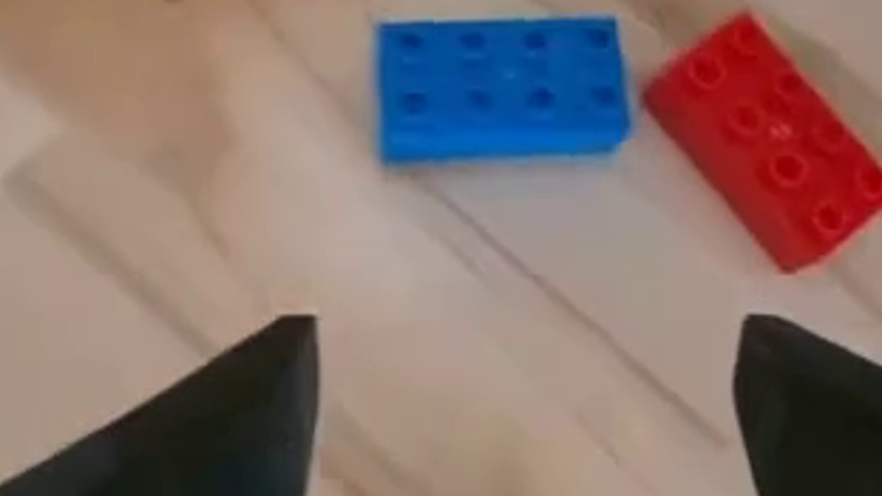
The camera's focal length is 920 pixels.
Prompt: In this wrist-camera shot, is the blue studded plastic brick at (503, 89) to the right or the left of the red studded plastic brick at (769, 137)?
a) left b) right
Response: a

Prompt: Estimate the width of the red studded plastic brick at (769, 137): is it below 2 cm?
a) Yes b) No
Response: b

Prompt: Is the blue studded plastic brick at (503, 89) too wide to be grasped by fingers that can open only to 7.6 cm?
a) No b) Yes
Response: a

